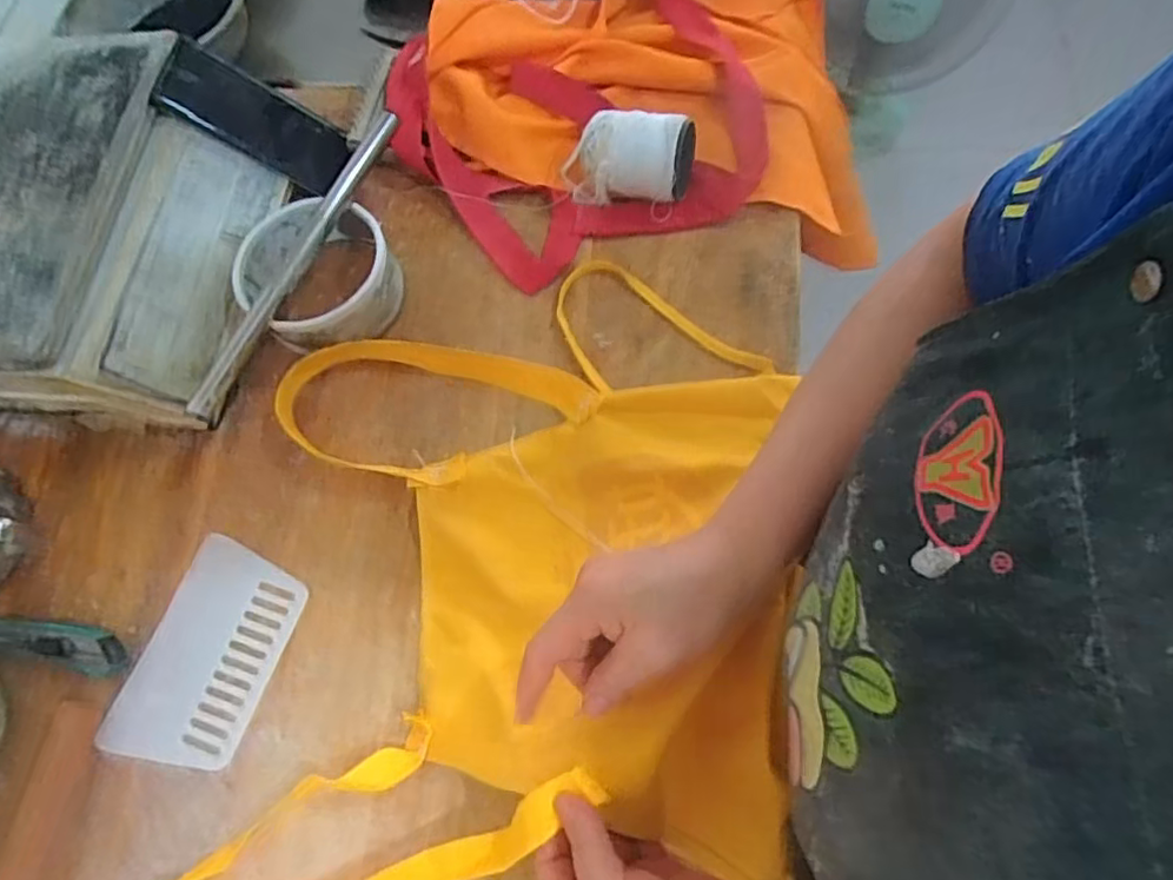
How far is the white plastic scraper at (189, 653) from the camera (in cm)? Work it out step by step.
Endpoints: (260, 556), (156, 765)
True size ~ 17.5 cm
Size in pixels = sqrt((260 - 156)**2 + (765 - 556)**2) = 233 px
Focal length ~ 710 px
Depth = focal length * true size / size in pixels = 710 * 17.5 / 233 = 53.3 cm
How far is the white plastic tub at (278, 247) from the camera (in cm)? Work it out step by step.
Endpoints: (231, 274), (404, 274)
True size ~ 15.1 cm
Size in pixels = 404 - 231 = 173 px
Depth = focal length * true size / size in pixels = 710 * 15.1 / 173 = 62.0 cm
